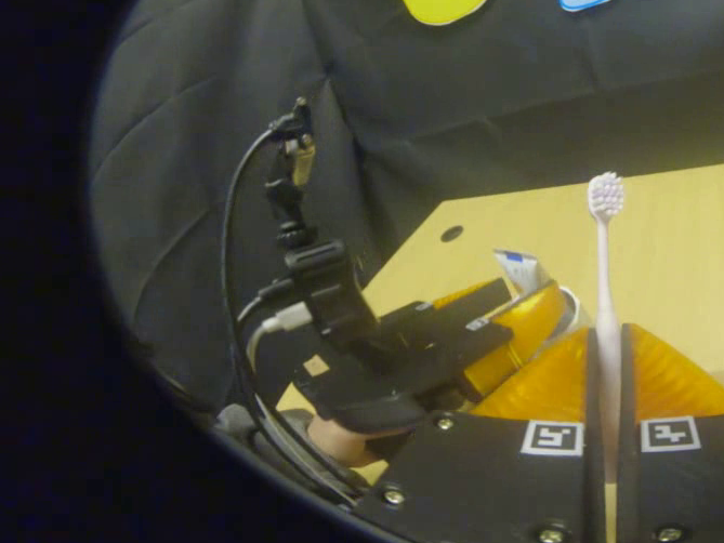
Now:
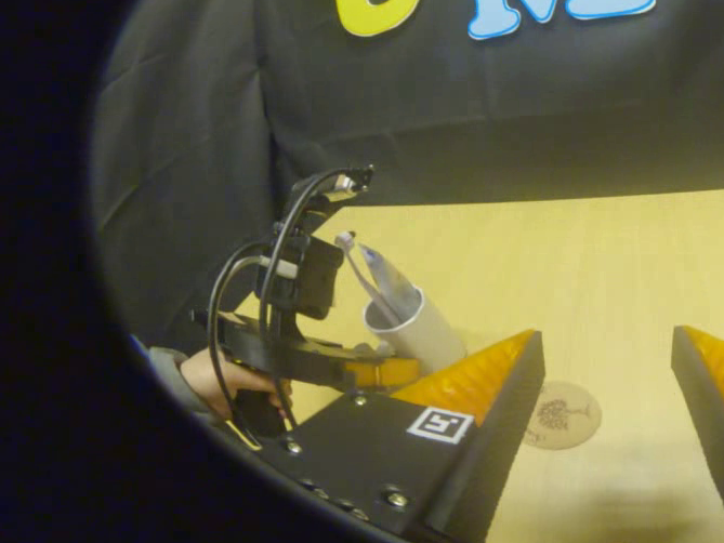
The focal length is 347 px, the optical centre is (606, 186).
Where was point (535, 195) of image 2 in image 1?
[656, 167]
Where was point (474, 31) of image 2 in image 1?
[567, 3]
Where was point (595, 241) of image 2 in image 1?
out of view
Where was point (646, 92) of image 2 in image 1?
out of view
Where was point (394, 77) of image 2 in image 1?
[485, 60]
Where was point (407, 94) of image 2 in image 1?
[503, 76]
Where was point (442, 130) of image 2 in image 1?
[548, 108]
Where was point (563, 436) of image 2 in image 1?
out of view
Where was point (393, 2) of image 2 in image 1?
out of view
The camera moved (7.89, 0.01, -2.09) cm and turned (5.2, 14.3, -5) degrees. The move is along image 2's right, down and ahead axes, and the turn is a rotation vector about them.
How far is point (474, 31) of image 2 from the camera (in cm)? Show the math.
Match in image 1: (567, 3)
Lens distortion: too large to triangulate
Depth by eye ~ 59.3 cm
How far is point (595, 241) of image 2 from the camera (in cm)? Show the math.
Match in image 1: out of view, so can't triangulate
Depth by eye ~ 54.6 cm
